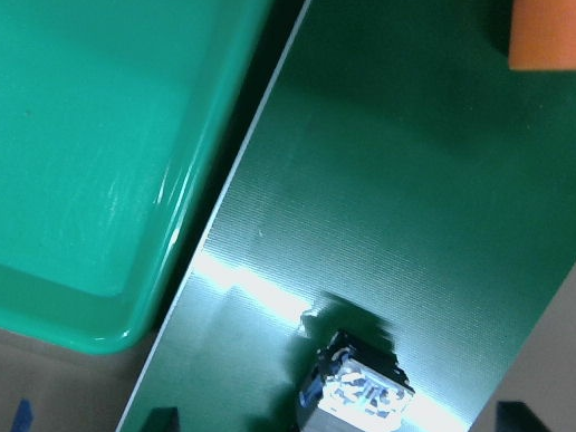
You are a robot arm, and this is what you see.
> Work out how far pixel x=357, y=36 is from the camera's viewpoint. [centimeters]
about 19.0 cm
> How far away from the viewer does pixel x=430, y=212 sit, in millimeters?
about 211 mm
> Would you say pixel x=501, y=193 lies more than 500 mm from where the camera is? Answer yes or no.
no
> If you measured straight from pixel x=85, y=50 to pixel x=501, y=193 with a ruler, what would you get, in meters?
about 0.196 m
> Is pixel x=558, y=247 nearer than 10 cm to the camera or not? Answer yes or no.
no
